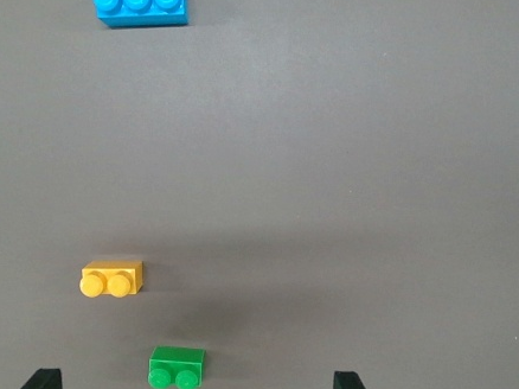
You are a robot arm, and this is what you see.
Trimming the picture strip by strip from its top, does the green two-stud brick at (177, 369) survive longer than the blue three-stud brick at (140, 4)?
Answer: Yes.
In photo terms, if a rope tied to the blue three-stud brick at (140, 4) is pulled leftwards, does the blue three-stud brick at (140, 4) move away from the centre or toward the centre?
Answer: Away from the centre.
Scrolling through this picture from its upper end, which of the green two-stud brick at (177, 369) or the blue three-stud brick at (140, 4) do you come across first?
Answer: The blue three-stud brick.
